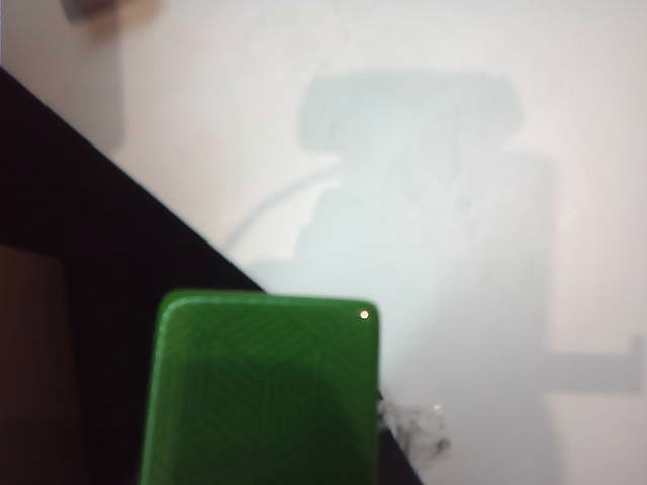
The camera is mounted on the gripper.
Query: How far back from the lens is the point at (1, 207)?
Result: 18.3 cm
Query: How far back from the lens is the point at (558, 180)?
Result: 17.3 cm
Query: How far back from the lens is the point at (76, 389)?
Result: 16.9 cm
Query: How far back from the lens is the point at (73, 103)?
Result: 19.0 cm
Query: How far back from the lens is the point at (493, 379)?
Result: 16.4 cm
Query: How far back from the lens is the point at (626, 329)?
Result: 16.4 cm
